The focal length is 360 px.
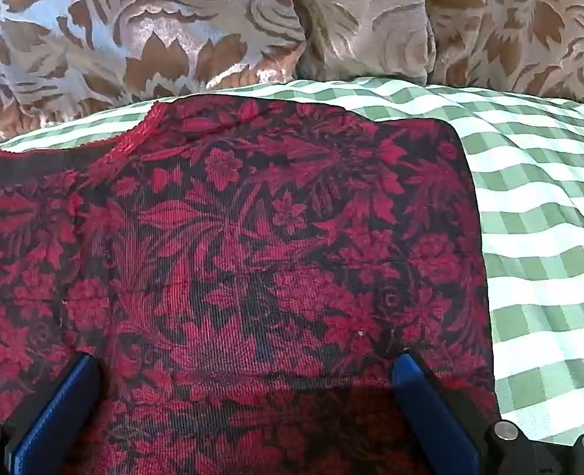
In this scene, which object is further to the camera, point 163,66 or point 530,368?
point 163,66

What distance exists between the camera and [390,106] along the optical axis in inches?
8.67

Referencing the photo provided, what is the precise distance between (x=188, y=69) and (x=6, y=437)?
298 millimetres

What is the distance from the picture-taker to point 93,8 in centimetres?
20.3

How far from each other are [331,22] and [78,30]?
196 mm

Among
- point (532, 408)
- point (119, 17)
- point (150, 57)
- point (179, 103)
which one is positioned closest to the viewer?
point (532, 408)

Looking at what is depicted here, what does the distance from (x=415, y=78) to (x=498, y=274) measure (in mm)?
172

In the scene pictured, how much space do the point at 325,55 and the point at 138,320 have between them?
0.820 ft

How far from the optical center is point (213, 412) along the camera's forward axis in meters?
0.089

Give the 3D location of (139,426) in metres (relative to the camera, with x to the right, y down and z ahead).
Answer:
(-0.042, 0.054, 0.085)

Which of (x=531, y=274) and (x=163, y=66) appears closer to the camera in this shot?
(x=531, y=274)

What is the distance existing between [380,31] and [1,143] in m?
0.342

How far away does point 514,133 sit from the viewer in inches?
8.20

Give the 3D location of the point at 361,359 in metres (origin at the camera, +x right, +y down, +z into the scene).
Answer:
(0.021, 0.035, 0.100)

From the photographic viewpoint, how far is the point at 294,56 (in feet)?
0.897

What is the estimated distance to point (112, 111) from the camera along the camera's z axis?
0.253 metres

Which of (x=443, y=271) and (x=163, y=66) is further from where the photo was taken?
(x=163, y=66)

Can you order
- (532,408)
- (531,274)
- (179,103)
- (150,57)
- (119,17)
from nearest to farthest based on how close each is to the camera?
(532,408) → (531,274) → (179,103) → (119,17) → (150,57)

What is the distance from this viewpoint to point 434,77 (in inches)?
10.16

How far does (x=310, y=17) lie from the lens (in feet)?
0.793

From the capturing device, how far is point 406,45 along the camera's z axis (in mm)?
221

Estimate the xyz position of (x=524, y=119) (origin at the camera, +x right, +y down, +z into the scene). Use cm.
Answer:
(18.0, -9.0, 22.2)
